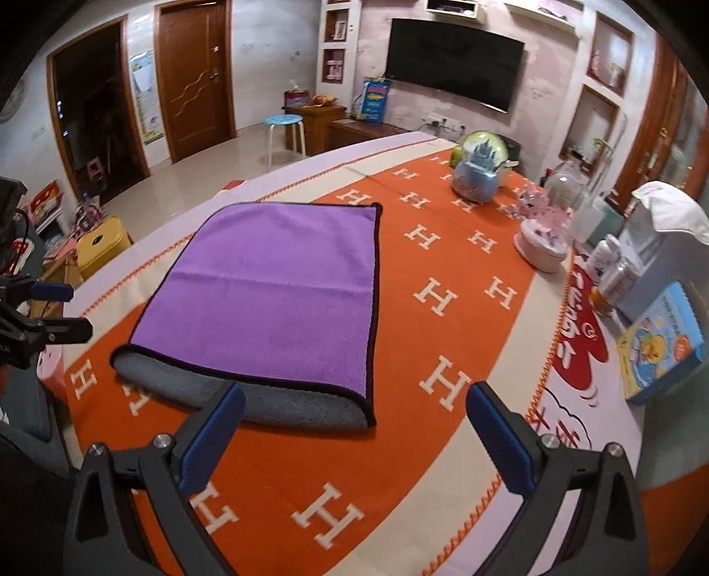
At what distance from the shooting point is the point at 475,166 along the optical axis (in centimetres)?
46.0

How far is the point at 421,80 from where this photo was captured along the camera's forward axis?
1570 millimetres

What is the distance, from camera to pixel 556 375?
27.3cm

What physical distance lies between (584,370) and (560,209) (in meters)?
0.265

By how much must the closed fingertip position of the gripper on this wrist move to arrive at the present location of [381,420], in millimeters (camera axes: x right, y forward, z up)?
(22, 105, -71)

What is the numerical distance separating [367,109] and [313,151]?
25.38 inches

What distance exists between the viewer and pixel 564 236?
1.182 ft

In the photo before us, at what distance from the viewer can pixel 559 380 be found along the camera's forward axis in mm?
268

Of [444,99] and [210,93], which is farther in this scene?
[210,93]

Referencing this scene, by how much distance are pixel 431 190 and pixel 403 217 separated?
0.460 ft

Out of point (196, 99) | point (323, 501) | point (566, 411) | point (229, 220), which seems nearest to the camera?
point (323, 501)

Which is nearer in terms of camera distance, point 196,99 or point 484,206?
point 484,206

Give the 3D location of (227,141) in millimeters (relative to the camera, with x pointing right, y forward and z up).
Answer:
(-1590, 2642, 2025)

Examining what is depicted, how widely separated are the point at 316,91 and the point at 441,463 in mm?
3093

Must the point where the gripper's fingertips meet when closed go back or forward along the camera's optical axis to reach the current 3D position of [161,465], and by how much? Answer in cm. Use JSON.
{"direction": "back", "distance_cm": 7.6}

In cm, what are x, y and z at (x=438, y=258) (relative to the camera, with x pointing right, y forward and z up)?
(12.0, 37.9, 6.7)

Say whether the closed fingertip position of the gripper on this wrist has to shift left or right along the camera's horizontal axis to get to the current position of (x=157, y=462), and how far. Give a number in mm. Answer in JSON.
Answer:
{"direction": "left", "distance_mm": 59}

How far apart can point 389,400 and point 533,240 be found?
1.188 ft

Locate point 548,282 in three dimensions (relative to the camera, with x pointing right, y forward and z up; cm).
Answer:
(32.9, 37.8, 3.8)

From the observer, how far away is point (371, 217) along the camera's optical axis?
0.413 meters

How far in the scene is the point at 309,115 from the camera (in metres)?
1.948

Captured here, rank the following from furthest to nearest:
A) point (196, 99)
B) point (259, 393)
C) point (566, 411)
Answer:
point (196, 99), point (566, 411), point (259, 393)

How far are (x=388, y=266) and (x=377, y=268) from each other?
0.020 meters

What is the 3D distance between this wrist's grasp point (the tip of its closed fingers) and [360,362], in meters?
0.138

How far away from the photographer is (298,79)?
2709 mm

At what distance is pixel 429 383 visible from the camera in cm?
26.1

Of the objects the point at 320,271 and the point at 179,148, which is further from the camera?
the point at 179,148
